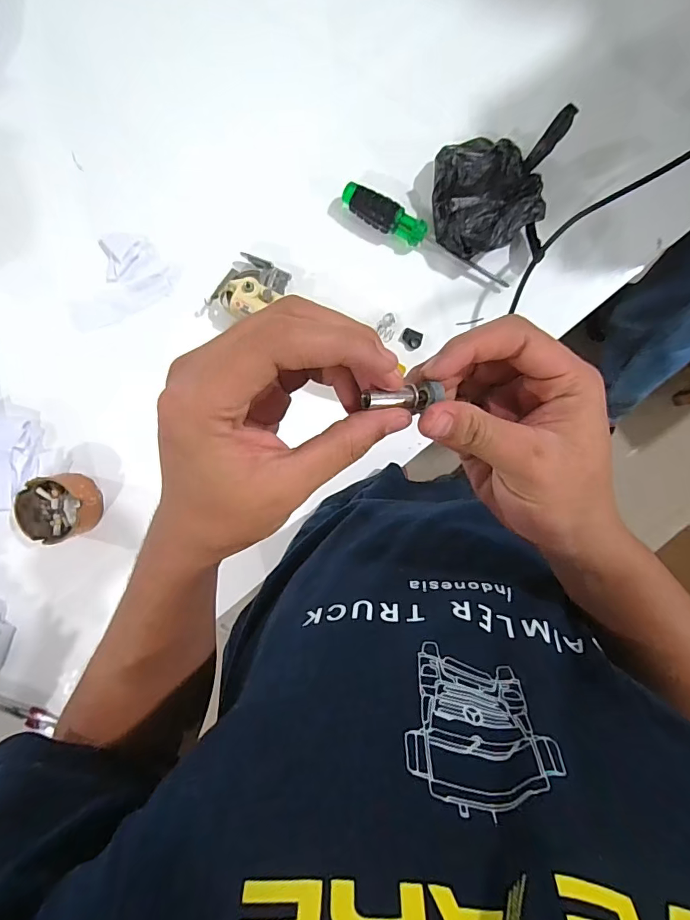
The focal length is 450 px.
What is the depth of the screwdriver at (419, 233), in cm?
54.4
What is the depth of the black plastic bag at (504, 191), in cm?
52.3
